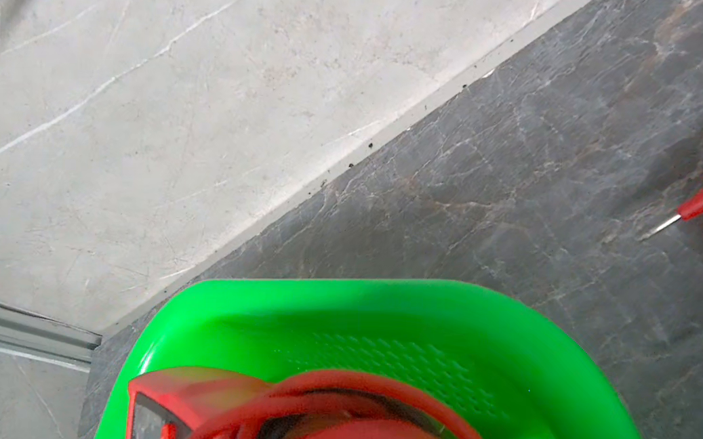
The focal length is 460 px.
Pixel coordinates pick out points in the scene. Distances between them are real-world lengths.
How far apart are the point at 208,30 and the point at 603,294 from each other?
275 mm

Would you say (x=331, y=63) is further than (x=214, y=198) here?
No

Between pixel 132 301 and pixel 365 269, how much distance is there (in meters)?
0.35

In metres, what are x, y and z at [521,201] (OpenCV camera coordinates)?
(0.094, -0.008, 0.249)

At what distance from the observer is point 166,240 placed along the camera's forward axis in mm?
461

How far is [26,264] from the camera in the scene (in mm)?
474

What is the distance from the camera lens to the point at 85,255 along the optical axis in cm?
47.0

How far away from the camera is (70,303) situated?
1.748 feet

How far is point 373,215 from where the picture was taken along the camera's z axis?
321 mm

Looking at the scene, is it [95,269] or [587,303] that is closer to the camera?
[587,303]

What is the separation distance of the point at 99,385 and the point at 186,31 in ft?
1.22

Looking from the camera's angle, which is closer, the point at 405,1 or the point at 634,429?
the point at 634,429

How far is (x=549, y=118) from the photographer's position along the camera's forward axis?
0.26 m

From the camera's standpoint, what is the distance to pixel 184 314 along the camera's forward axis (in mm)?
245

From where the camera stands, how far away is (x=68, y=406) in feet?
1.84

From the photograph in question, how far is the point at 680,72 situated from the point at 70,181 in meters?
0.43

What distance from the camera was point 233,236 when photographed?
46.4 cm

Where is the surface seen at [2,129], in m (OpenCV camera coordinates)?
(-0.253, -0.059, 0.355)

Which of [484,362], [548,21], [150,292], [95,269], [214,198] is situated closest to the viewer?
[484,362]

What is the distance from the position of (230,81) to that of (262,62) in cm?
2.8

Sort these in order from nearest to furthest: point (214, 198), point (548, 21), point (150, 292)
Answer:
point (548, 21) < point (214, 198) < point (150, 292)

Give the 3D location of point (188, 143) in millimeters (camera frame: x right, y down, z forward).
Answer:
(-127, -54, 375)

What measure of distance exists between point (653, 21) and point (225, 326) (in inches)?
10.70
